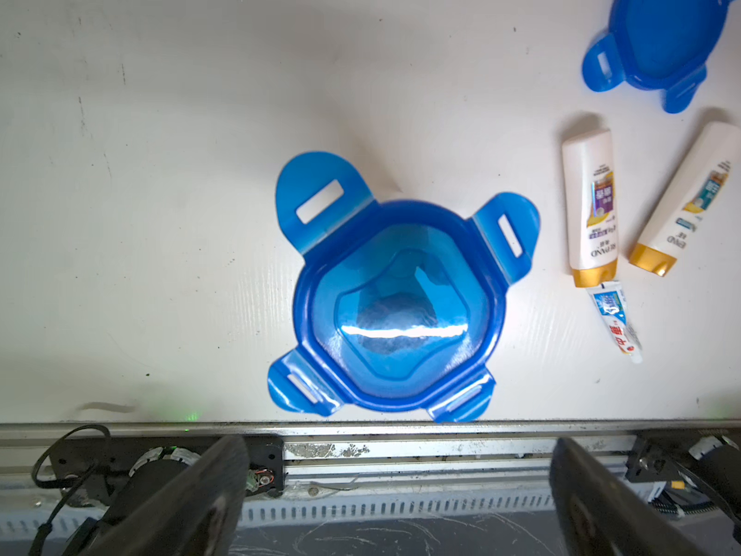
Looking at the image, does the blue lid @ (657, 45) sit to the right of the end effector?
yes
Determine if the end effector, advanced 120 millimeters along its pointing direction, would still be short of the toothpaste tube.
yes
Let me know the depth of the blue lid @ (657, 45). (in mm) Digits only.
228
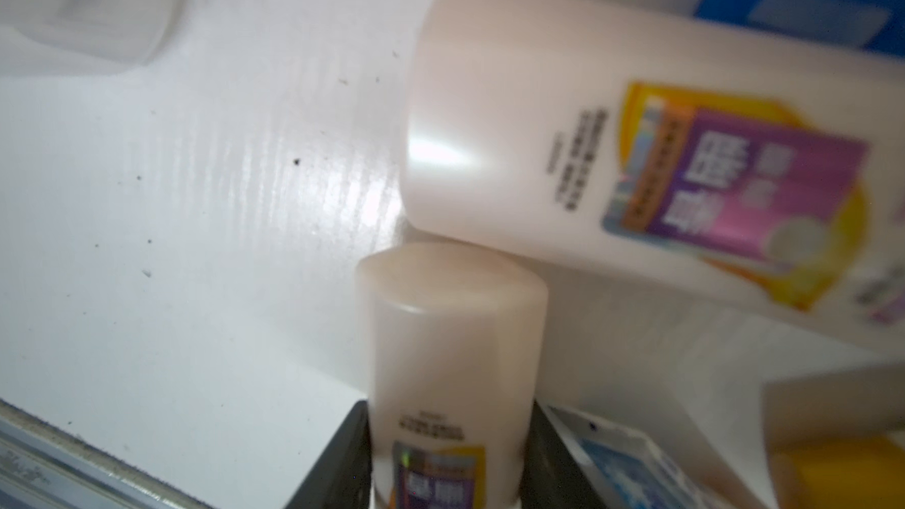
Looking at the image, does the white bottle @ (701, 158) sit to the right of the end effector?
yes
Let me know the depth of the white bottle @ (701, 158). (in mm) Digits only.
48
